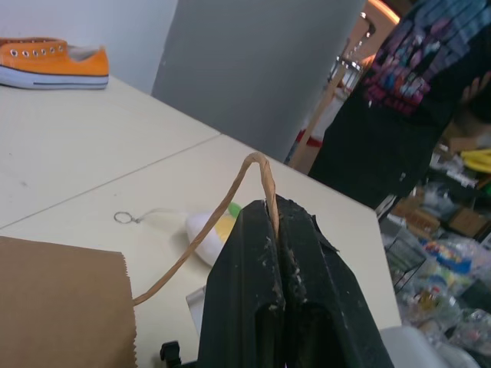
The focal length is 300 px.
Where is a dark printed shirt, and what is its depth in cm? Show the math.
Pixel: (413, 99)
Edge pixels: (368, 65), (448, 123)
Apparent span = sqrt((448 - 368)**2 + (123 - 65)**2) = 99 px
Actual span ~ 27.4 cm
Distance = focal length * actual span / apparent span = 300 * 27.4 / 99 = 83.0 cm
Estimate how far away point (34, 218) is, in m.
0.265
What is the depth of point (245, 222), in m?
0.074
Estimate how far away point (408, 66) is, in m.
0.797
